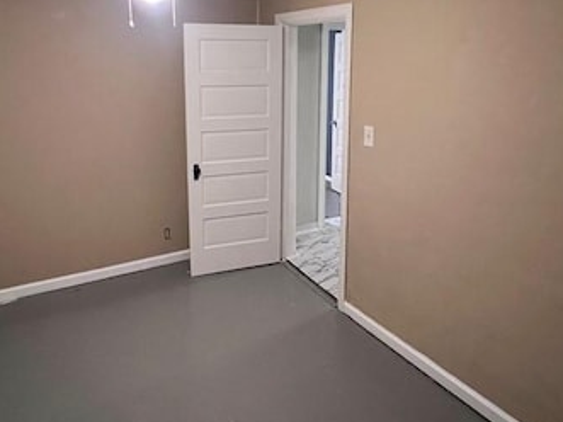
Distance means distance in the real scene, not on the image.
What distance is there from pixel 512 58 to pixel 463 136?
17.6 inches

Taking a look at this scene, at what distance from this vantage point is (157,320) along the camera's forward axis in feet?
10.4

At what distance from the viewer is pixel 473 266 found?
7.80 ft

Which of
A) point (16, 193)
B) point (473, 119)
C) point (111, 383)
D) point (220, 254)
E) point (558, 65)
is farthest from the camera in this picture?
point (220, 254)

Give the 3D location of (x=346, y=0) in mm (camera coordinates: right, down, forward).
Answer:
(419, -1380, 2727)

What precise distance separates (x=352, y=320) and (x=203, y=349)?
3.39 ft

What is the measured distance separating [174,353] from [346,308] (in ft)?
3.93

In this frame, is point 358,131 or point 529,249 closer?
point 529,249

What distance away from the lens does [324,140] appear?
4576 mm

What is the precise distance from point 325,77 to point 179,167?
1.75 meters

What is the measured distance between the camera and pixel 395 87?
8.39 ft

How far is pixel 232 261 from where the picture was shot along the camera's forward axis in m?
3.84

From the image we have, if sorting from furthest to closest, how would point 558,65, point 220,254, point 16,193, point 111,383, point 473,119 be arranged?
point 220,254, point 16,193, point 111,383, point 473,119, point 558,65

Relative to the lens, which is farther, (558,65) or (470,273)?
(470,273)

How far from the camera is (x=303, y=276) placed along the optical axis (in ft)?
12.6

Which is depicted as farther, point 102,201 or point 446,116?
point 102,201

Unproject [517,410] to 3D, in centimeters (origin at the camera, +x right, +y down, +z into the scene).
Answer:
(110, 90, 233)

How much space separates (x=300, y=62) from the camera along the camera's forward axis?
4.14 meters

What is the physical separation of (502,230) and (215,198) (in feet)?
7.05

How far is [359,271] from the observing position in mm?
3170

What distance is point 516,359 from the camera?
2.29 meters

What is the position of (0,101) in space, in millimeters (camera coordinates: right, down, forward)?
(-1908, -761, 2892)

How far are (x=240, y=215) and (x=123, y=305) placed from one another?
1.11 metres
